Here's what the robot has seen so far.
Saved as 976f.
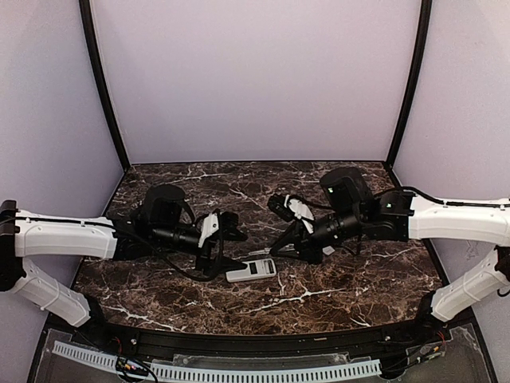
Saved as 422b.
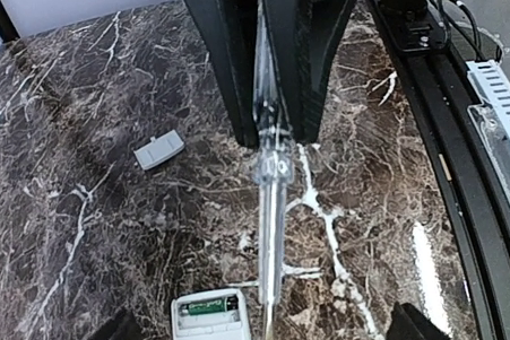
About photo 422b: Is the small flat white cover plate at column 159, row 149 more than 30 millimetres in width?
Yes

